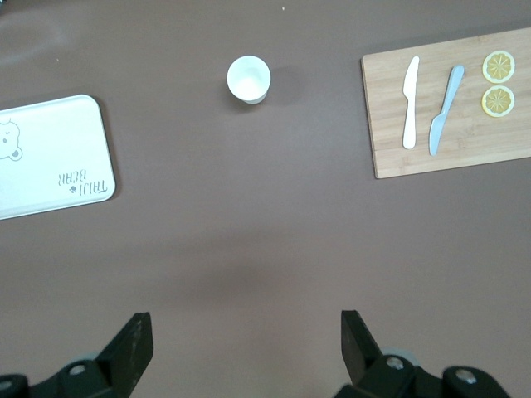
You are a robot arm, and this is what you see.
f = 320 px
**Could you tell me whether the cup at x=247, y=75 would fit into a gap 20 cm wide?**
Yes

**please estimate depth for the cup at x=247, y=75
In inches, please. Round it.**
~23 in

